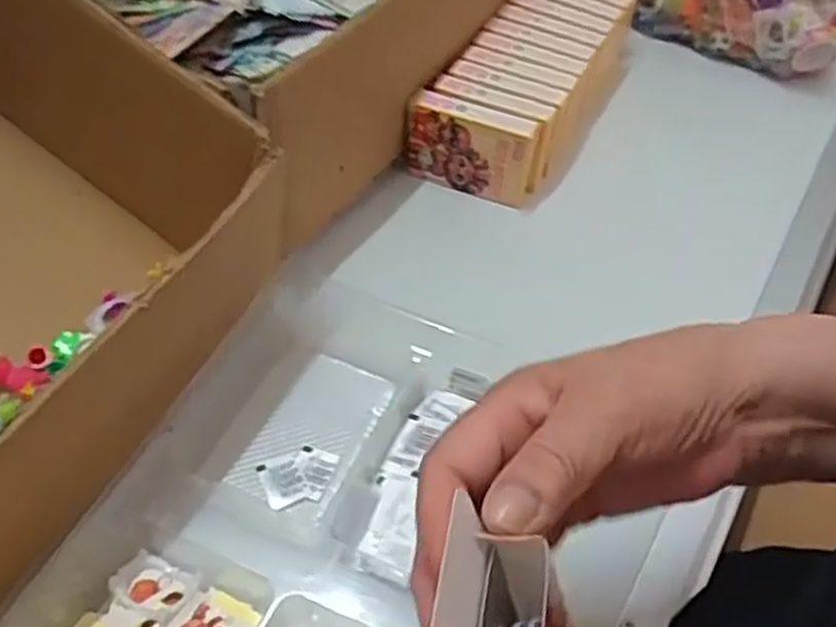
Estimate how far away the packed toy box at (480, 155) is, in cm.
58.3
